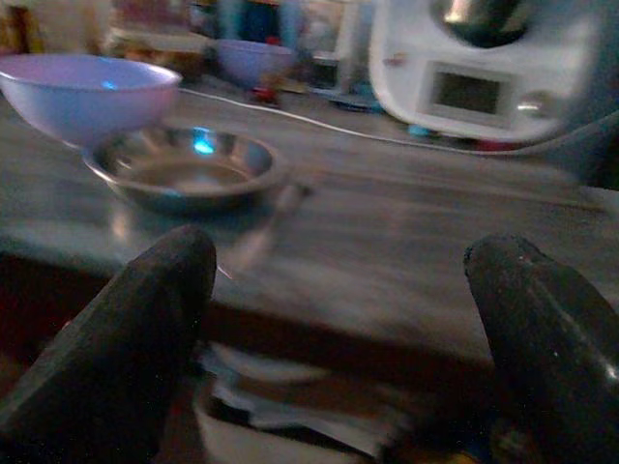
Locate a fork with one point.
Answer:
(255, 248)

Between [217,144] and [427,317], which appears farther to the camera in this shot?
[217,144]

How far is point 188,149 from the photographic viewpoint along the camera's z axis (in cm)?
32.5

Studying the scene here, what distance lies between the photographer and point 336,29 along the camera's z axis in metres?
0.711

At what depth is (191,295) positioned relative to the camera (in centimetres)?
8.0

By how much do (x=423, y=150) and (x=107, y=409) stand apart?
0.495 metres

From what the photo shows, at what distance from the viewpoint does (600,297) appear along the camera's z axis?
0.067 metres

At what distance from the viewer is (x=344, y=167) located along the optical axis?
40.4 cm

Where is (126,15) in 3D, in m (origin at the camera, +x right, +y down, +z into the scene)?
(-0.290, -0.334, 0.616)

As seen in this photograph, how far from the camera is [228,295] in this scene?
209 millimetres

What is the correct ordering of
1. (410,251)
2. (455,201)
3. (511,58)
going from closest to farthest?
(410,251), (455,201), (511,58)

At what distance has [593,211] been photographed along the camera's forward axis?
15.34 inches

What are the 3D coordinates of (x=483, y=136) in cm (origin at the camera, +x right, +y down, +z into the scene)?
(23.1, -12.1, 52.2)

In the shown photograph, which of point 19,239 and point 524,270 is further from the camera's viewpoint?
point 19,239

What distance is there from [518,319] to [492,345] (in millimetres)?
17

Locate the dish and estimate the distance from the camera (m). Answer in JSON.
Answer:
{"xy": [183, 174], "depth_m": 0.305}

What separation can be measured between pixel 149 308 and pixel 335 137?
451 millimetres

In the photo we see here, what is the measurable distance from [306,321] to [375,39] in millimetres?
483

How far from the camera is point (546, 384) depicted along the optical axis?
69 mm
